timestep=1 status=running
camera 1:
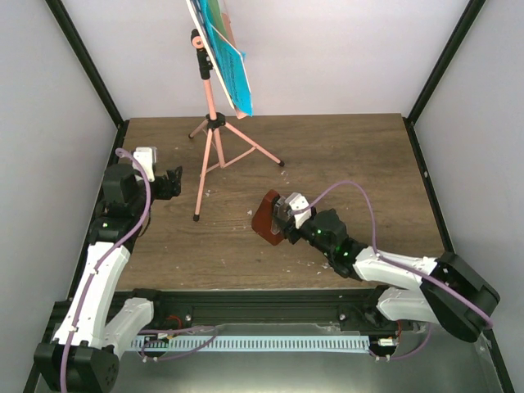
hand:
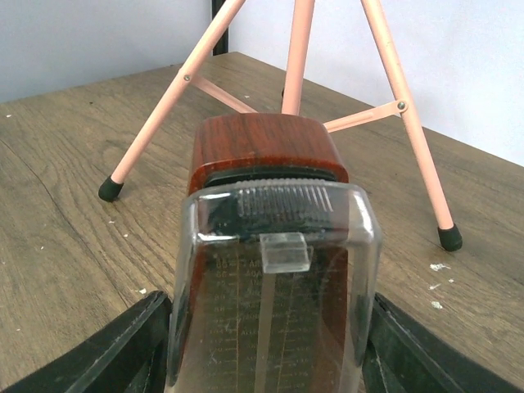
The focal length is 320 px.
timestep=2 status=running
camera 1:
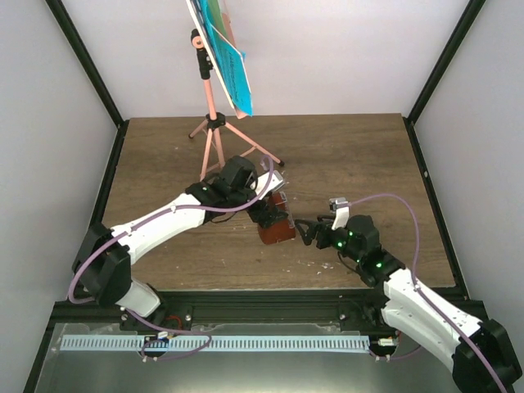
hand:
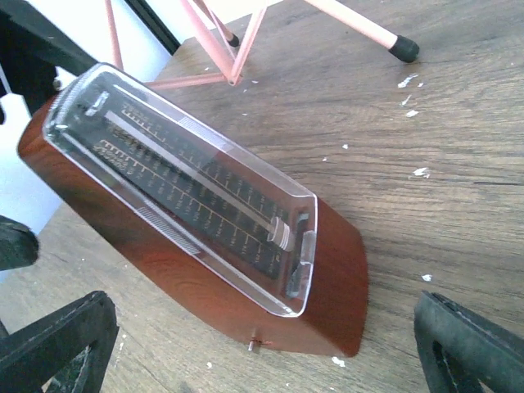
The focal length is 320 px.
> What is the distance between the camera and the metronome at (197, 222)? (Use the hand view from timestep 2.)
about 14.1 cm
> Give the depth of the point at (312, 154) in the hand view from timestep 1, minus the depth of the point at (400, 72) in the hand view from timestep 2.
-24.2 cm
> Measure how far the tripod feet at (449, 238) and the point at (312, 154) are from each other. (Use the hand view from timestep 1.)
about 29.7 cm
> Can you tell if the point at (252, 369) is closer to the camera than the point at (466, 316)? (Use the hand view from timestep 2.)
no
